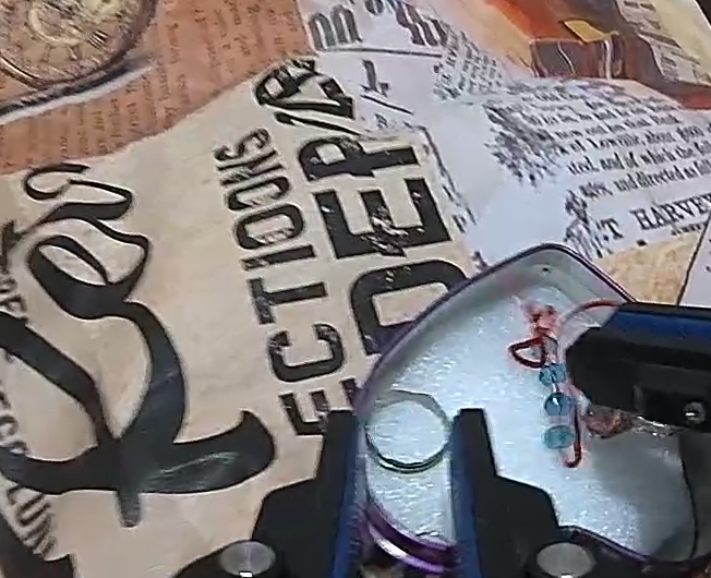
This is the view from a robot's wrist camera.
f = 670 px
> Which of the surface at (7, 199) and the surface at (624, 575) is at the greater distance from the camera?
Farther: the surface at (7, 199)
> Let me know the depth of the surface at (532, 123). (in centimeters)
Close to 26.3 cm.
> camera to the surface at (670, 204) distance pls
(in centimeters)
I'd say 24.5 cm.
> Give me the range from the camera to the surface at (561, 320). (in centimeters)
It's 17.7 cm away.
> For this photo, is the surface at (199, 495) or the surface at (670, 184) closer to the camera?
I'd say the surface at (199, 495).
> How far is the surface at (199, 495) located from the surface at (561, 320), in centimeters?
10.7 cm or so.
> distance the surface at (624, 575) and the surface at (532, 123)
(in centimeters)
Straight line: 22.0 cm.
